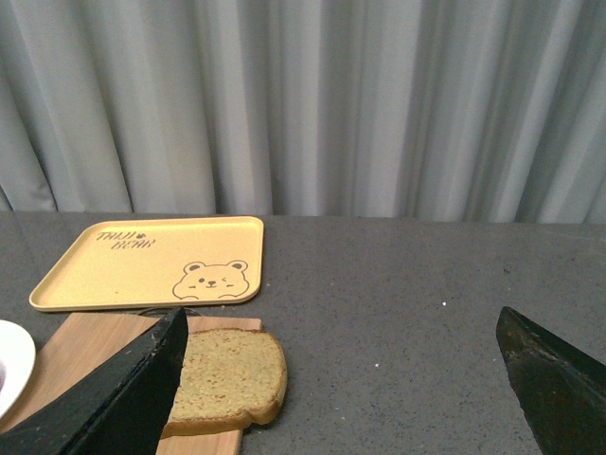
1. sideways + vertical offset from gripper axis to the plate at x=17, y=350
Left by 31.4 centimeters, down by 23.9 centimeters.
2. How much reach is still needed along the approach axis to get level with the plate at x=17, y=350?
Approximately 20.5 centimeters.
